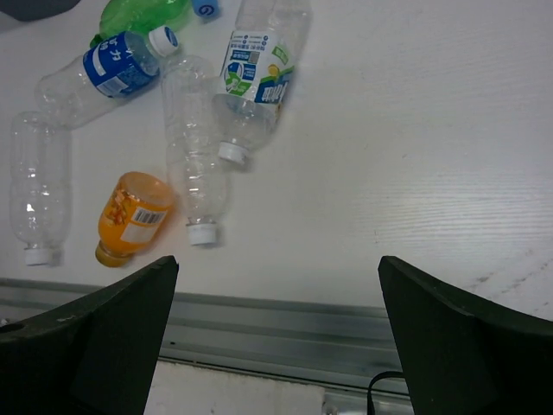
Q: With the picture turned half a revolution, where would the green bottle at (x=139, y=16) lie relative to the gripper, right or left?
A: Right.
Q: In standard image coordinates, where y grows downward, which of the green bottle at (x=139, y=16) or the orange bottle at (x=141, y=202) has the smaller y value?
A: The green bottle.
